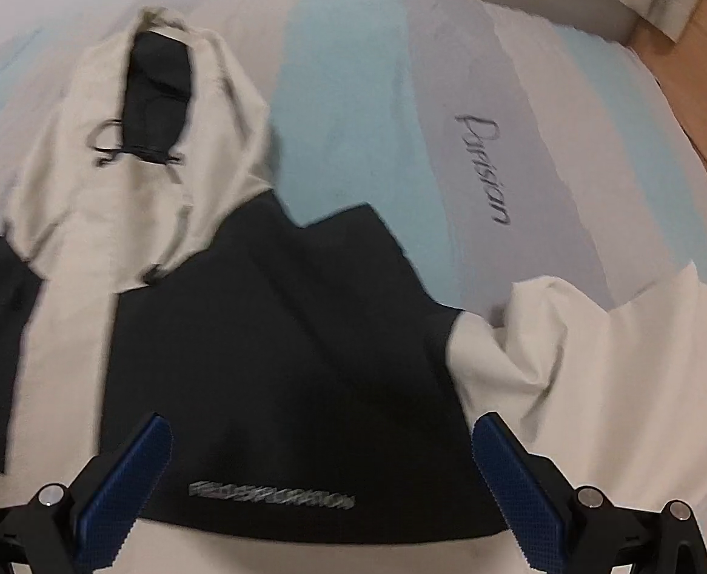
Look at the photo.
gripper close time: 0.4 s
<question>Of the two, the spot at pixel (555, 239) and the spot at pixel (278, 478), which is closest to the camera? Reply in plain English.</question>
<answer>Between the spot at pixel (555, 239) and the spot at pixel (278, 478), the lens is nearest to the spot at pixel (278, 478).</answer>
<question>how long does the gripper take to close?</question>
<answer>the gripper close time is 0.4 s.</answer>
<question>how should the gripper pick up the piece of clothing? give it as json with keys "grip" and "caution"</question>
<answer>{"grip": "pinch a fold of the fabric and lift slowly", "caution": "avoid pulling on the cords at the hood"}</answer>
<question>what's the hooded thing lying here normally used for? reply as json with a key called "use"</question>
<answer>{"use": "worn over other clothes to keep off wind and cold"}</answer>
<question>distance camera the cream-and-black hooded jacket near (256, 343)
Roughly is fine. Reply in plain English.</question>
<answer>By my estimate, the cream-and-black hooded jacket near (256, 343) is 179 millimetres from the camera.</answer>
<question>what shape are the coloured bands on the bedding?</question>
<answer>they're long stripes with slightly wavy edges.</answer>
